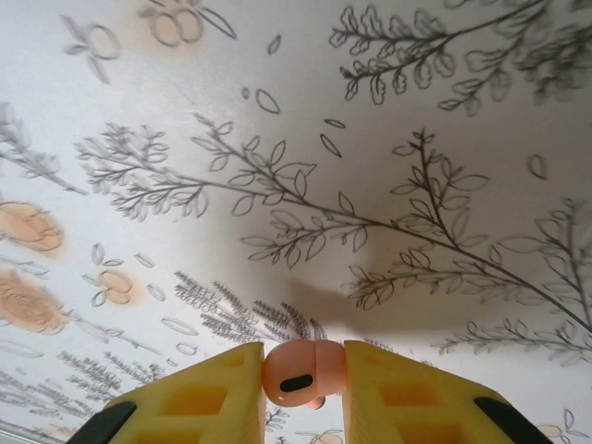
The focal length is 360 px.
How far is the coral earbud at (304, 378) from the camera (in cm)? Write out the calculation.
Actual span ≈ 1.5 cm
Edge pixels: (304, 339), (304, 404)
Span in the image = 404 − 339 = 65 px
Depth = focal length × actual span / span in the image = 360 × 1.5 / 65 = 8.3 cm
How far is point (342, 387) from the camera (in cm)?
8.6
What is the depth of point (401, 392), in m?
0.07
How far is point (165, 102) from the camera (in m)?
0.07
